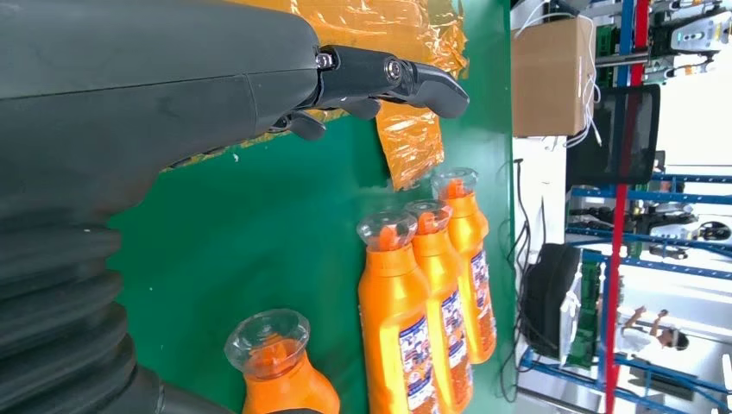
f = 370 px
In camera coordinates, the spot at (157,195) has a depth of 22.7 cm.
